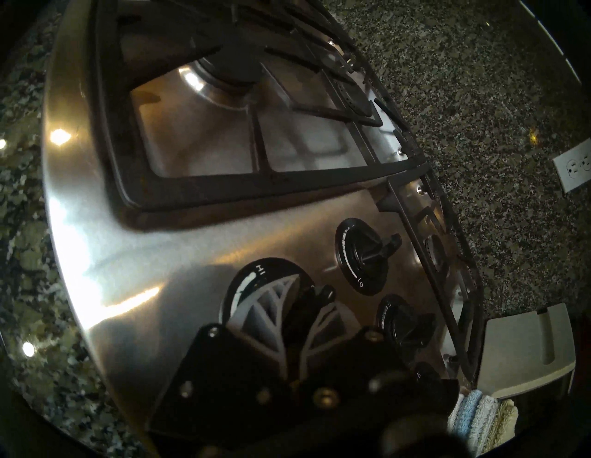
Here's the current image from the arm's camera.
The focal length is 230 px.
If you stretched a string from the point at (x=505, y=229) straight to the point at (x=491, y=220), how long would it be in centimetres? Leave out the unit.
3.4

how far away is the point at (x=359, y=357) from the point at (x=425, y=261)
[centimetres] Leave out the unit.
21.1

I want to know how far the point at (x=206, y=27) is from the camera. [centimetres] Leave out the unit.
15.9

